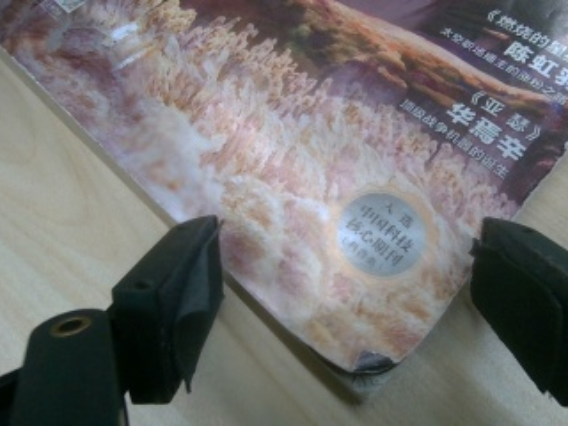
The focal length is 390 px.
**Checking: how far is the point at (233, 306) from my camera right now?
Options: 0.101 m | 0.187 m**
0.101 m

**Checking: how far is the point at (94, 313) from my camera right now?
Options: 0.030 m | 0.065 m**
0.065 m

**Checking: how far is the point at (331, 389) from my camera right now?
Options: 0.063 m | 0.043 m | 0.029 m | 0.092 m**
0.092 m

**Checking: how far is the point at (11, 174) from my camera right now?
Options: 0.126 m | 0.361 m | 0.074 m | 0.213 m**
0.126 m

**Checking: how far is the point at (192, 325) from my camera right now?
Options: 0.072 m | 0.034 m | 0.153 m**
0.072 m

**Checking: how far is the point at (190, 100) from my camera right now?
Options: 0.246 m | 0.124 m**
0.124 m

